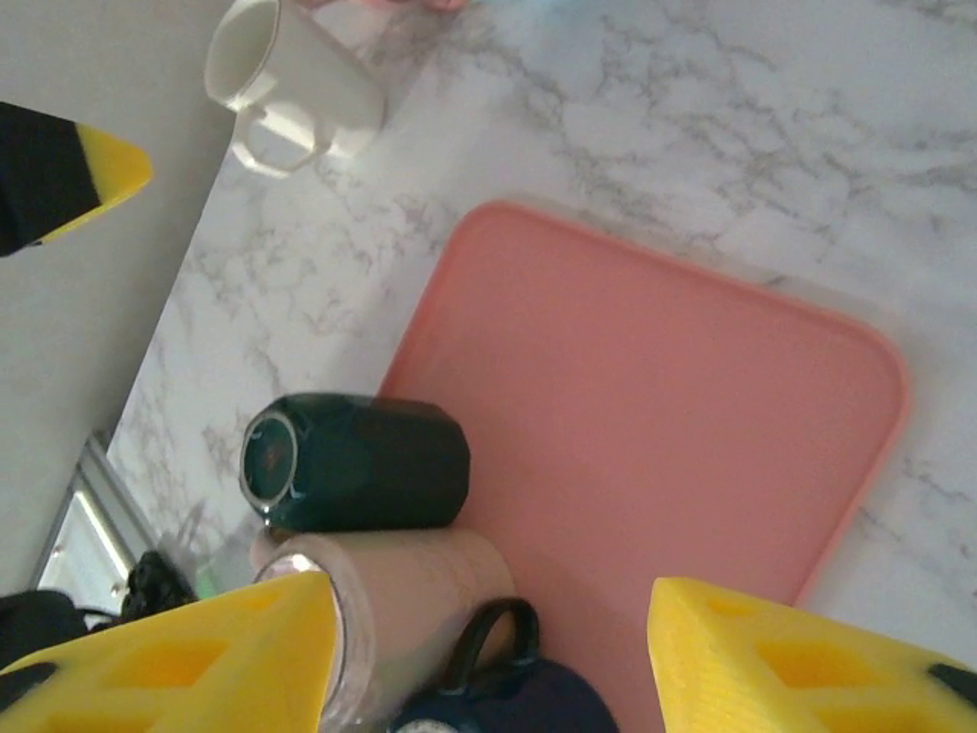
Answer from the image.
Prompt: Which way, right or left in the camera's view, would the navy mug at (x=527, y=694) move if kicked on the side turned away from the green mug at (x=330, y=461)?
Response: left

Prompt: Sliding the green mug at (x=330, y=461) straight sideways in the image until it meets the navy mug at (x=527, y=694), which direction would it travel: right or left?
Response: right

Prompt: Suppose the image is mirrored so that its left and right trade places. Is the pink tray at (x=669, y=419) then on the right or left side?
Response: left

